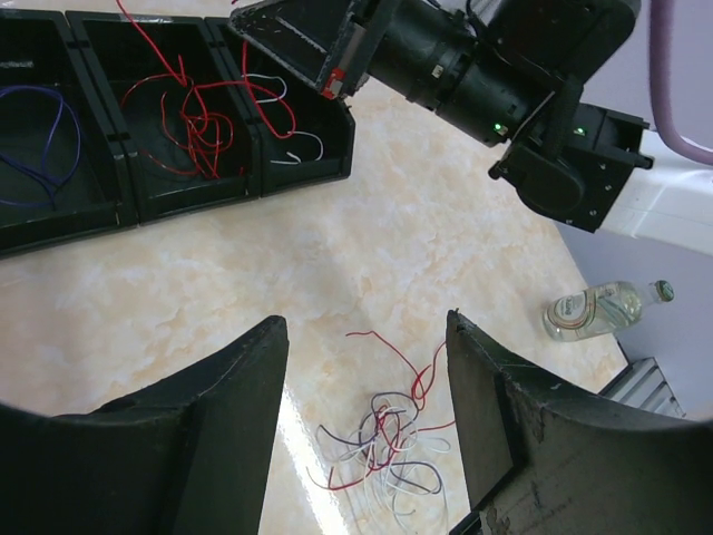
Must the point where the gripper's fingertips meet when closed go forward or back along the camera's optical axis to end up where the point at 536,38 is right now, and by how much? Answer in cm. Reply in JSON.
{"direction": "forward", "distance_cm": 8.7}

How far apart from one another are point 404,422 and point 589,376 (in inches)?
14.05

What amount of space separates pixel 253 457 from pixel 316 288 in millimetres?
376

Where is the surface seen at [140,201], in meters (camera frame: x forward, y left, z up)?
(0.367, 0.188, 0.057)

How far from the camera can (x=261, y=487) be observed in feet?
0.37

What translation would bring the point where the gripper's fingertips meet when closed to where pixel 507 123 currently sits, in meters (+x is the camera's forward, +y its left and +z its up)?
(0.131, -0.093, 0.113)

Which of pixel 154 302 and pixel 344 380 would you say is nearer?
pixel 154 302

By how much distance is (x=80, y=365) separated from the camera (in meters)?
0.34

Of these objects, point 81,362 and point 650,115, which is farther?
point 650,115

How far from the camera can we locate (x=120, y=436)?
0.05 m

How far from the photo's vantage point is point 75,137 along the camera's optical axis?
1.318 ft

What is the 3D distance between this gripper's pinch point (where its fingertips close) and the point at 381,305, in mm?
367

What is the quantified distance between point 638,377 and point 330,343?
0.57 metres

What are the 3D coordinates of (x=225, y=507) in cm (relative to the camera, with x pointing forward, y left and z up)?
(8.5, 2.7, -4.7)

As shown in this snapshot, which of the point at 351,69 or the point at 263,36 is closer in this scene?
the point at 351,69

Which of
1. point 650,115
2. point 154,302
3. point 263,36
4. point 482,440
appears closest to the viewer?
point 482,440

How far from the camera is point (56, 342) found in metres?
0.34

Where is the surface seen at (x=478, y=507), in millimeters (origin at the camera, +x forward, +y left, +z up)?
(103, -28, -57)

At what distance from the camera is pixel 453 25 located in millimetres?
263

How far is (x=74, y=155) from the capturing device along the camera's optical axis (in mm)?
396

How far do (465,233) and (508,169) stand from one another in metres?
0.35

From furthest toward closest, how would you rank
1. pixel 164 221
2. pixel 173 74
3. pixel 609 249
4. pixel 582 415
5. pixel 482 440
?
pixel 609 249
pixel 173 74
pixel 164 221
pixel 482 440
pixel 582 415

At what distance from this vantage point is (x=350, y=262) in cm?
51.4

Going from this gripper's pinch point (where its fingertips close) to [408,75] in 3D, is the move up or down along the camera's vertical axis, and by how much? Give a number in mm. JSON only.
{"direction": "up", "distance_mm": 143}

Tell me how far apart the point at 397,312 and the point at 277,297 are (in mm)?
149

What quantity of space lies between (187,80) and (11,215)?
21.8 centimetres

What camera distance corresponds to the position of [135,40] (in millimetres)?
405
